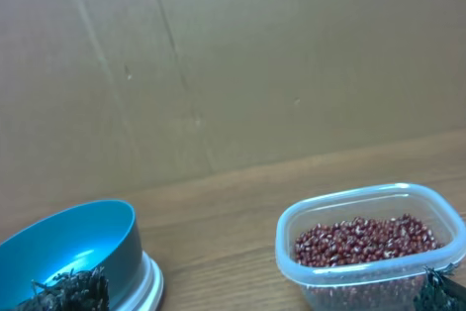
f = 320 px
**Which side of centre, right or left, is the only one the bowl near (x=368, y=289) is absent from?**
Left.

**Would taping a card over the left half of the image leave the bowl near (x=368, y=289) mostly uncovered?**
Yes.

